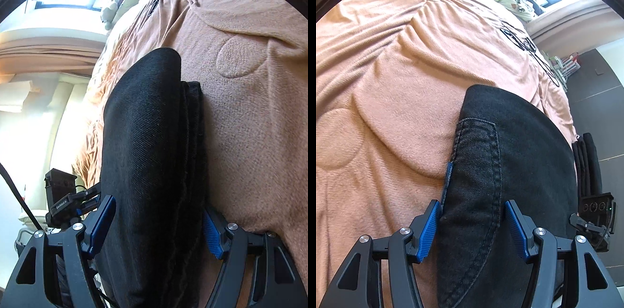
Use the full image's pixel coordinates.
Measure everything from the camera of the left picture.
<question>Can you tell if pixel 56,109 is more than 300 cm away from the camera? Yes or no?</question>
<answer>No.</answer>
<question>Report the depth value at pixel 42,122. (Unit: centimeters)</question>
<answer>The depth is 119 cm.</answer>
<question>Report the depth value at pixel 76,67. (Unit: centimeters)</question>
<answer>I'd say 142 cm.</answer>
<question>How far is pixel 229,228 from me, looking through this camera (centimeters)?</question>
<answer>I'd estimate 8 cm.</answer>
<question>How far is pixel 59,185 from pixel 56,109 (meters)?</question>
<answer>About 1.50 m.</answer>
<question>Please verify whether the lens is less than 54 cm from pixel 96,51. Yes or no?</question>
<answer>No.</answer>
